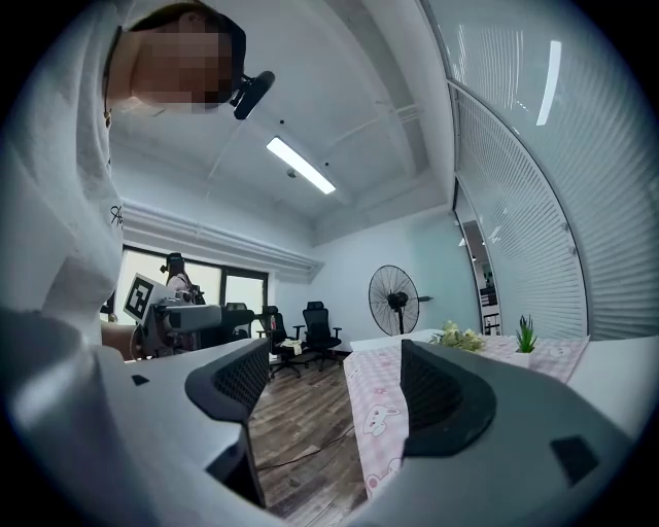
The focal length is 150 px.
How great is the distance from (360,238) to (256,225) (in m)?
2.070

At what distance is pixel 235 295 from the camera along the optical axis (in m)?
2.562

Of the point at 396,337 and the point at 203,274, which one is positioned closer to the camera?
the point at 396,337

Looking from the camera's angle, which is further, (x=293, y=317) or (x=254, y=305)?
(x=293, y=317)

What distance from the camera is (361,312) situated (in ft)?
9.348

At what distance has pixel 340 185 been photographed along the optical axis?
2.910 meters

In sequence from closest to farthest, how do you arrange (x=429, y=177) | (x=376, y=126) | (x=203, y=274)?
(x=376, y=126) → (x=203, y=274) → (x=429, y=177)

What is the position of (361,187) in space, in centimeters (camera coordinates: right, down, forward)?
(68.8, -171.6, 317.4)

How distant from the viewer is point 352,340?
2859mm

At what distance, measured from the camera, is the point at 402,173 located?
2.798 meters

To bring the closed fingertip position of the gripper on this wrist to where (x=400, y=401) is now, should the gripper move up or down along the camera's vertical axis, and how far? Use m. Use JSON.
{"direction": "down", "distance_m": 0.267}

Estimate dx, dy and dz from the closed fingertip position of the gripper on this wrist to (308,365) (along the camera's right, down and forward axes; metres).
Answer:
(-0.381, 1.698, 2.326)

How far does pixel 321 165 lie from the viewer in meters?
2.454

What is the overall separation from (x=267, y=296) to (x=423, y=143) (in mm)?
4162

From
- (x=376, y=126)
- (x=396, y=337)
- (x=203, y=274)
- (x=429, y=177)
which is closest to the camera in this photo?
(x=396, y=337)

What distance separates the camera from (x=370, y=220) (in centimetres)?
310.8

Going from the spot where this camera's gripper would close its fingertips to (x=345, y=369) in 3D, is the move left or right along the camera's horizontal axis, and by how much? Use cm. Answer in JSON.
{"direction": "right", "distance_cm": 7.4}

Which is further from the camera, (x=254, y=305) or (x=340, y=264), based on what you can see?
(x=340, y=264)

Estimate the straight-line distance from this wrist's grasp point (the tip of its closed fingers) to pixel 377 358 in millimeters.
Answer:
652

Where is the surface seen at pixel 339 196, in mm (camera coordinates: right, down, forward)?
(175, -1411, 2984)

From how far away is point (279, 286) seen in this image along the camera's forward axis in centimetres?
311.2

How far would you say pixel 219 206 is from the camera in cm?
219.0

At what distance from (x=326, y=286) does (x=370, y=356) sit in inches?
110.90

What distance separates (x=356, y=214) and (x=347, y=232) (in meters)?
0.448

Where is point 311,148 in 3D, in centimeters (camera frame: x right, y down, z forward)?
(-31.3, -191.7, 218.3)

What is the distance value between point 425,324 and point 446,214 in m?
1.835

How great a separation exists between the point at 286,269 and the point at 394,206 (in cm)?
261.5
